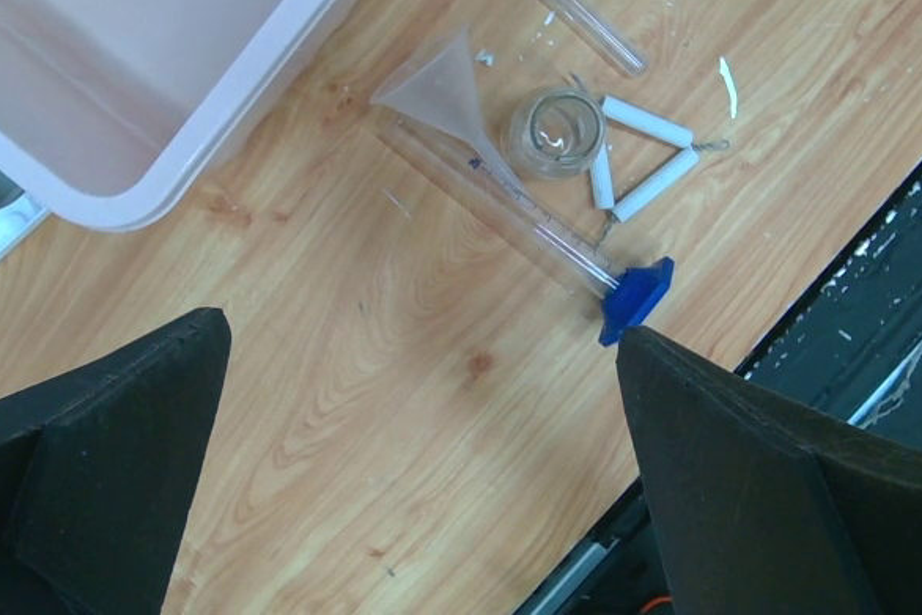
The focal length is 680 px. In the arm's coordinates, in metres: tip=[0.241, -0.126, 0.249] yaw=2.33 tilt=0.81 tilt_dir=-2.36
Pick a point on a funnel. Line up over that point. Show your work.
Funnel: at (427, 88)
Spot straight below the gripper: (438, 252)
Offset right in the image ≈ -0.006 m
Offset up in the image ≈ 0.084 m
Image right, in the arm's axes = (cos(yaw), sin(yaw)) = (cos(2.33), sin(2.33)) = (-0.688, 0.725)
Image up, in the arm's axes = (-sin(yaw), cos(yaw)) = (-0.725, -0.688)
Move = offset right · image right + offset up · image up = -0.006 · (-0.688, 0.725) + 0.084 · (-0.725, -0.688) = (-0.057, -0.062) m
New position = tip + move = (0.241, -0.126) + (-0.057, -0.062) = (0.184, -0.188) m
Length of the move = √((-0.057)² + (-0.062)²) = 0.084 m
Lined up already (within 0.02 m)? 0.084 ≥ 0.02, so no
